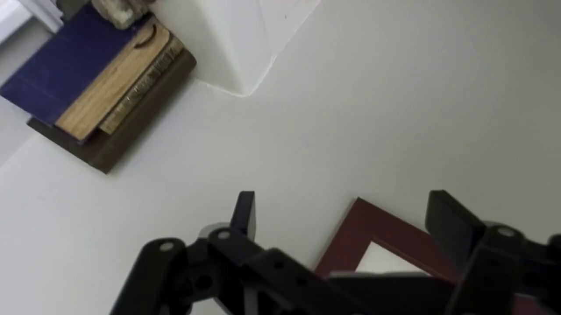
Of the two, point x=488, y=209 and point x=95, y=40, the farther is point x=95, y=40.
Of the two, point x=310, y=166 and point x=442, y=300, the farther is point x=310, y=166.
Of the two, point x=423, y=180 and point x=332, y=55, the farther is point x=332, y=55.
The scene depth at the books near x=101, y=87 is 432 mm.
The range from the camera to point x=81, y=266 is 434 mm.
The distance from point x=310, y=166 to the books near x=101, y=87 is 300 mm.
